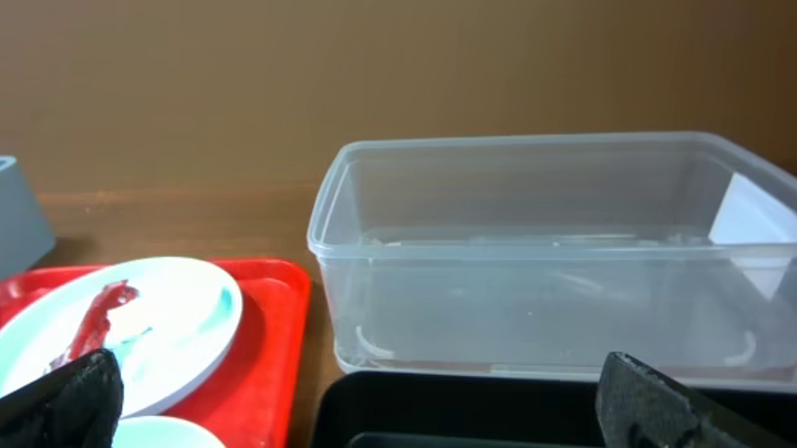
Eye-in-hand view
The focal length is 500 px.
vertical aim offset for the red tray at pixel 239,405, gripper frame - 188 millimeters down
the red tray left-right relation to gripper - Left
the plate at pixel 175,326 lateral side vs the fingertips - Left
remaining stroke from fingertips to the plate at pixel 175,326 - 235 millimeters
